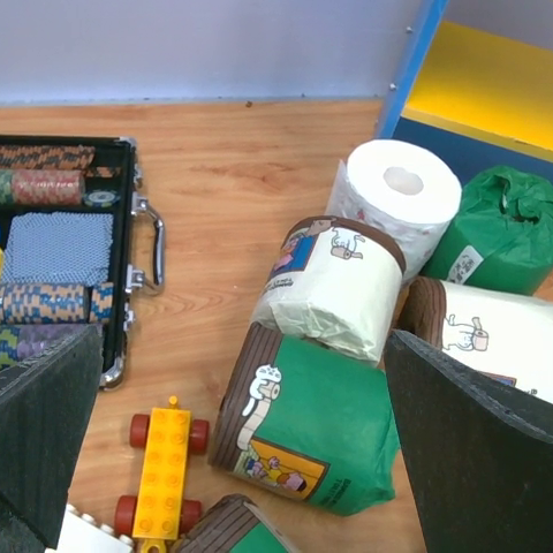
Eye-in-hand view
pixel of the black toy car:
not in the image
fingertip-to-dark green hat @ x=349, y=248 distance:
no dark green hat in view
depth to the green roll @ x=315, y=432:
33.2 cm
